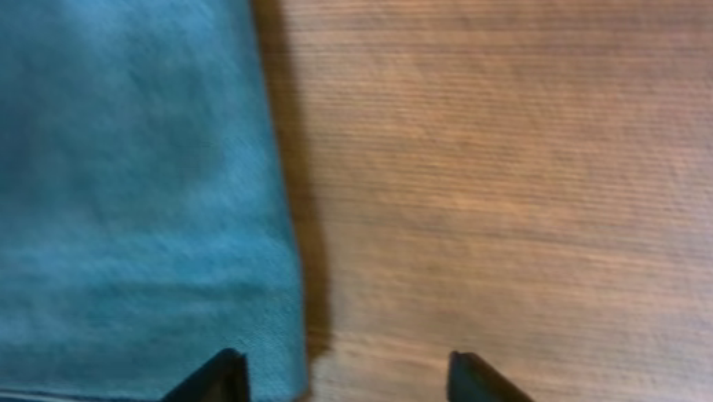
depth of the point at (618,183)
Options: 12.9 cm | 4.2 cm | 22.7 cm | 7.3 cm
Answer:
12.9 cm
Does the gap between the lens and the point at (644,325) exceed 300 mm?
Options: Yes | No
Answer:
No
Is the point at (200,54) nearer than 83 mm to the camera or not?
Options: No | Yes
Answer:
No
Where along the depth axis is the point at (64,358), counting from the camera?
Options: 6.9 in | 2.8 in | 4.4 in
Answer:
6.9 in
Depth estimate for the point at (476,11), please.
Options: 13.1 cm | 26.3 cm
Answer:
13.1 cm
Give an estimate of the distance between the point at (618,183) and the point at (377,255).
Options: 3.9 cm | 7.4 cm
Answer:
7.4 cm
